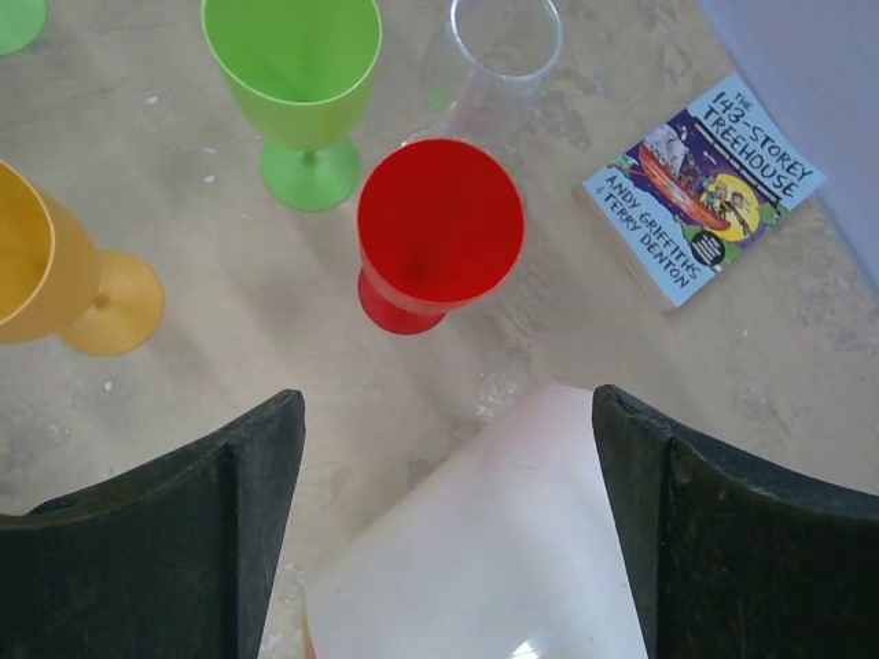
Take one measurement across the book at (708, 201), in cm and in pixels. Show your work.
Real size ≈ 13.0 cm
Endpoints: (651, 132), (747, 249)
Size in the image = sqrt((747 - 651)^2 + (249 - 132)^2) = 151 px
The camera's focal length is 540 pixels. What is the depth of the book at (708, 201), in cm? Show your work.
Depth = focal length * real size / size in the image = 540 * 13.0 / 151 = 46.5 cm
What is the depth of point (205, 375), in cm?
38.6
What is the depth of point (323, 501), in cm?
39.4
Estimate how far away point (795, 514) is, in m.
0.062
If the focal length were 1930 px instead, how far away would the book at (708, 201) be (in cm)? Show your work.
Depth = focal length * real size / size in the image = 1930 * 13.0 / 151 = 166.2 cm
